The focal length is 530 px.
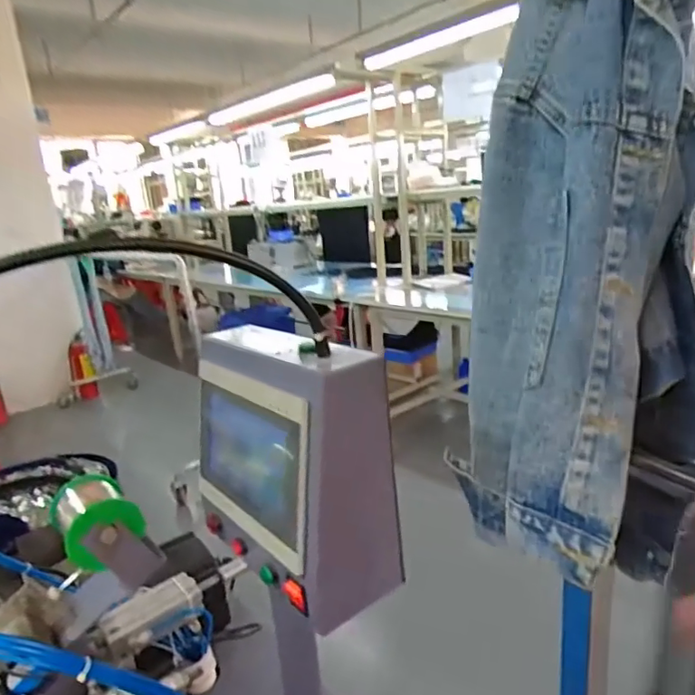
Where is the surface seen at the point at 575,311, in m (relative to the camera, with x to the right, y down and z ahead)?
(0.177, -0.028, 0.413)

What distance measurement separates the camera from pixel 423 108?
2556 millimetres

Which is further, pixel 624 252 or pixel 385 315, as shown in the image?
pixel 385 315

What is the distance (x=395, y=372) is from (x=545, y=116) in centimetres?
248.8

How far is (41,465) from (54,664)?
0.58 m

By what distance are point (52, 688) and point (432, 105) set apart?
262.8 centimetres

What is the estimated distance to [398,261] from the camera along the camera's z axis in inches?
105.35

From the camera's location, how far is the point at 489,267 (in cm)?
51.9

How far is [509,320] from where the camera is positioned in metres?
0.51

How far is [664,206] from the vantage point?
41.7cm

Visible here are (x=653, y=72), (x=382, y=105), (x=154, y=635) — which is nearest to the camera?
(x=653, y=72)

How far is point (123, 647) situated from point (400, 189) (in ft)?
7.49

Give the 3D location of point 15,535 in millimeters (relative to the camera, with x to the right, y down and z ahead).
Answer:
(-501, 284, 808)

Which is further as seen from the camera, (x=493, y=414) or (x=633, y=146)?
(x=493, y=414)

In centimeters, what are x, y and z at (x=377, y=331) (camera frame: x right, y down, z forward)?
(14.3, -7.5, 252.2)

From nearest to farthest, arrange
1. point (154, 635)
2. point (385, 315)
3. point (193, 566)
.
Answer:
point (154, 635), point (193, 566), point (385, 315)

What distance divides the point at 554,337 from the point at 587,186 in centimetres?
11.6

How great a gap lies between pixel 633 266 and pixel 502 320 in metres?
0.13

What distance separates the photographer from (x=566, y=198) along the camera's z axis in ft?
1.35

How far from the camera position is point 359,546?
450mm

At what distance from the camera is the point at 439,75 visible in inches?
97.22

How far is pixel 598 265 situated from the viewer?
0.41 metres

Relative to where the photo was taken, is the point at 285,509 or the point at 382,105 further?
the point at 382,105
